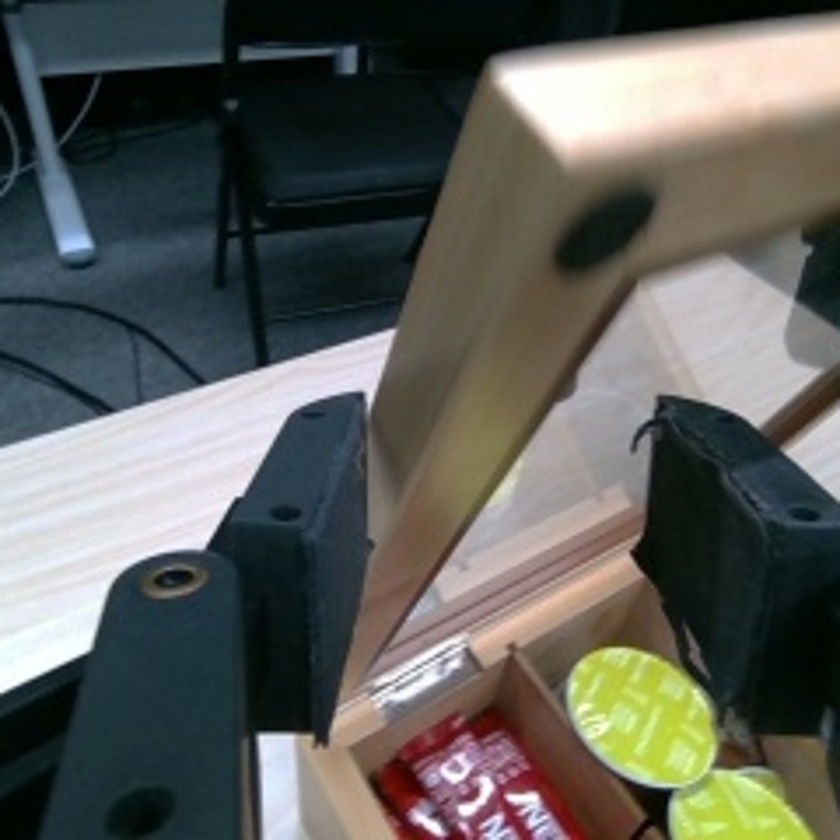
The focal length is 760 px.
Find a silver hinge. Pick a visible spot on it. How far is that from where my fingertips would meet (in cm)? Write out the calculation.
Where the fingertips would meet: pixel (512, 470), depth: about 11.4 cm
Silver hinge: pixel (439, 670), depth: about 26.3 cm
Forward = object depth - fingertip depth = 26.3 - 11.4 = 14.9 cm
Right of the fingertips: about -1.3 cm
Down from the fingertips: about 7.9 cm
Total distance = sqrt(forward^2 + right^2 + down^2) = sqrt(14.9^2 + (-1.3)^2 + 7.9^2) = 16.9 cm
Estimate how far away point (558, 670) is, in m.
0.302
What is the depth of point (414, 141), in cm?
121.0
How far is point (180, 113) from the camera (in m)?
2.148
